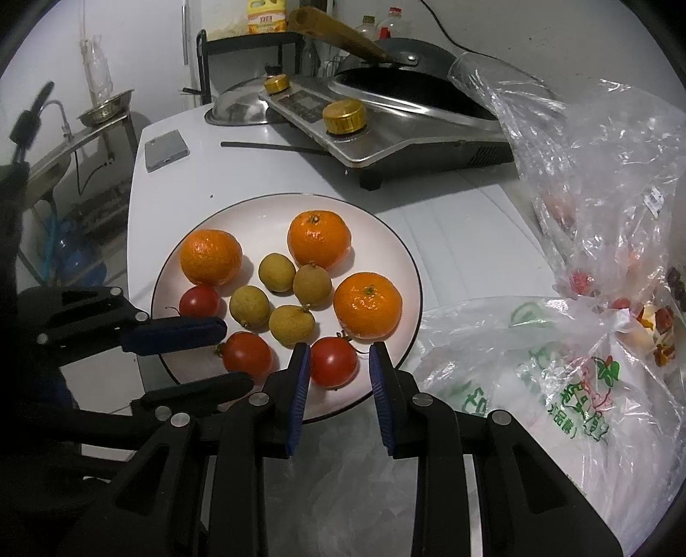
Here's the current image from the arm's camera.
The small brownish-yellow round fruit at (277, 269) — depth (millimetres)?
Answer: 165
how wide the large orange at (368, 304) is (millimetres)?
Answer: 39
between the white plate at (260, 221) and the large orange at (368, 304) which is further from camera
Answer: white plate
What distance is the cherry tomato at (334, 358) from the camera at (millimetres)?
Answer: 131
